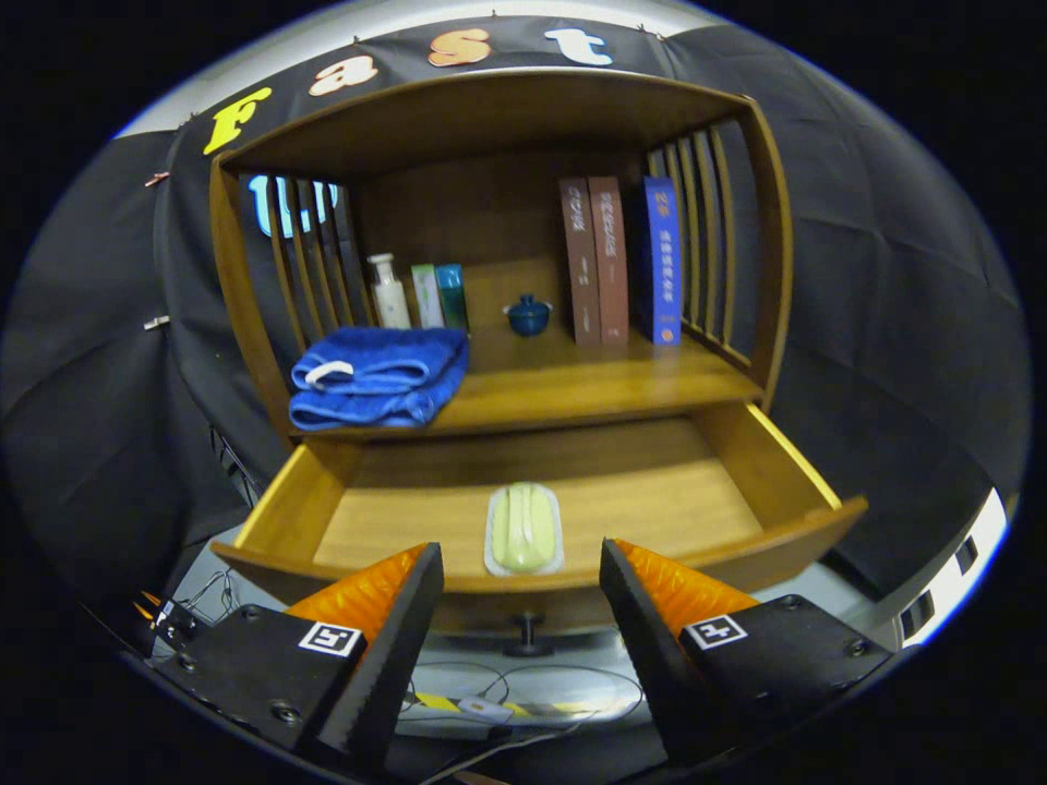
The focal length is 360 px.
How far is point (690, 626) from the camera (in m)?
0.06
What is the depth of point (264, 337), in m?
0.31
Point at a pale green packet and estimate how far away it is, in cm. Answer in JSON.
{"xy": [525, 529], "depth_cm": 31.3}
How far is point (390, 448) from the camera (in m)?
0.51
